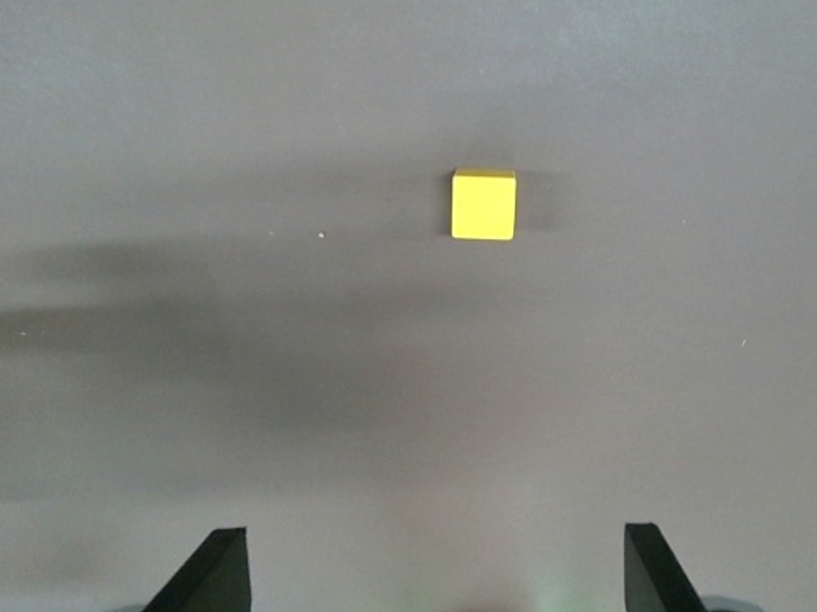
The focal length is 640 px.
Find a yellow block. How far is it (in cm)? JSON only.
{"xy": [484, 193], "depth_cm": 49.8}
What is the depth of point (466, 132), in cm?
52.8
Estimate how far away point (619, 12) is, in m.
0.49
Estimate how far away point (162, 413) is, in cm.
63.4
